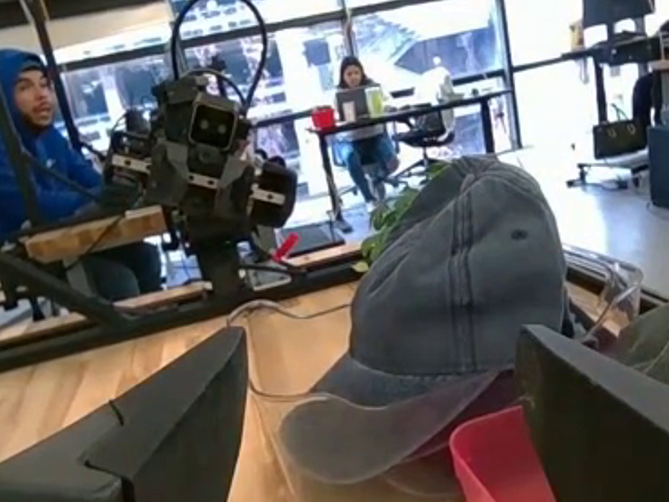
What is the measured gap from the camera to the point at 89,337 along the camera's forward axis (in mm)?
737

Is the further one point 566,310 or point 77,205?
point 77,205

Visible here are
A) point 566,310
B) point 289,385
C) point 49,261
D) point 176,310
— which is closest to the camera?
point 566,310

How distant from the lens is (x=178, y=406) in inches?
2.90

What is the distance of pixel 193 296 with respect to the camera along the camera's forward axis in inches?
31.14

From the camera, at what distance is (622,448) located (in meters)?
0.07

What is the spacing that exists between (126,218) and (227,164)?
4.064 ft

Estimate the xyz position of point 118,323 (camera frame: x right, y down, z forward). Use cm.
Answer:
(-27.2, 9.1, 74.2)

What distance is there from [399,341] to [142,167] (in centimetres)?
33.5

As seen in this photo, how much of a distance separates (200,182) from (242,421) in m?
0.50

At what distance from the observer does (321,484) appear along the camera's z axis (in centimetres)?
39.3

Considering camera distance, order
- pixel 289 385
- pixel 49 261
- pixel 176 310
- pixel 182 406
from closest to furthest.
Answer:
pixel 182 406
pixel 289 385
pixel 176 310
pixel 49 261

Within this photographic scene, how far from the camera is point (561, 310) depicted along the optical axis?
0.35m

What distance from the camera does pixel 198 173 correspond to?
584 millimetres

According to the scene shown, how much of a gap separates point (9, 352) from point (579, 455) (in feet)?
2.58

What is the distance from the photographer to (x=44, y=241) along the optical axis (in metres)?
1.68

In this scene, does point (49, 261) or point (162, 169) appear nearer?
point (162, 169)

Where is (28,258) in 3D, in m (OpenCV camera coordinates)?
(-0.878, 0.021, 1.689)

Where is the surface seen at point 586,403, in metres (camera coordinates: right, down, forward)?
(0.035, 0.021, 0.082)

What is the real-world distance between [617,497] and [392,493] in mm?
322

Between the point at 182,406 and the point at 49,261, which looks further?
the point at 49,261

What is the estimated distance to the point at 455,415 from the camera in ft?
1.09

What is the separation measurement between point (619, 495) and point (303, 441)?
12.03 inches
